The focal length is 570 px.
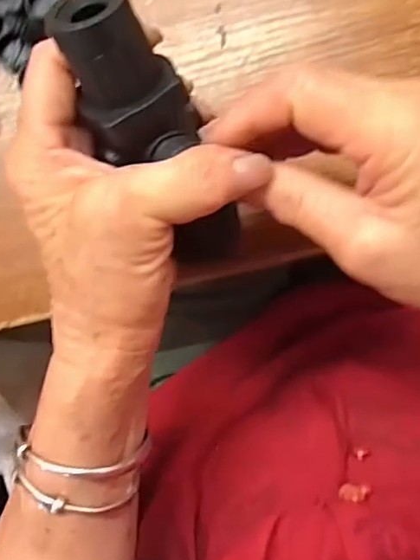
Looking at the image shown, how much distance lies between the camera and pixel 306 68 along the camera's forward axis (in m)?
0.192

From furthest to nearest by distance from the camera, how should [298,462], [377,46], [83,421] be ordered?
[298,462], [377,46], [83,421]

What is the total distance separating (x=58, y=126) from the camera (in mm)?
211

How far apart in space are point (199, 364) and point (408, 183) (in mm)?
237

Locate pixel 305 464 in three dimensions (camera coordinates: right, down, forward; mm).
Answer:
(58, 112, 360)

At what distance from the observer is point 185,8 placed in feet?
1.013

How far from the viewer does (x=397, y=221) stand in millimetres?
201

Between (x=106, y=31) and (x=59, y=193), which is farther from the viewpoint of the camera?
(x=59, y=193)

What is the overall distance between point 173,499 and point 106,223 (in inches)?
9.55

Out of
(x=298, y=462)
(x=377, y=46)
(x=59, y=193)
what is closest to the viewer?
(x=59, y=193)

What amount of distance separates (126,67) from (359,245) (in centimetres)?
10.6

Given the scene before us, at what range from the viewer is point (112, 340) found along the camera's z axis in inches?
8.89

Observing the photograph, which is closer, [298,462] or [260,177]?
[260,177]

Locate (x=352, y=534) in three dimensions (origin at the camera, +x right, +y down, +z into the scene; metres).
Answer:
(0.063, 0.112, 0.264)

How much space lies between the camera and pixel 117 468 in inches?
10.90

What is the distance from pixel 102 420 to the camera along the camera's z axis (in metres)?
0.249

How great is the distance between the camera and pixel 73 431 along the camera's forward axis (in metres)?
0.248

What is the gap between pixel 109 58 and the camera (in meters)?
0.189

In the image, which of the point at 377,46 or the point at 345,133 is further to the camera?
the point at 377,46

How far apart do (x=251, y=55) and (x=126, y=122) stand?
13.7 cm

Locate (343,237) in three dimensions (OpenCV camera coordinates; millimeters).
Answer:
(50, -16, 210)

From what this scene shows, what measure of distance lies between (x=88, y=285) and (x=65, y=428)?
0.247 ft
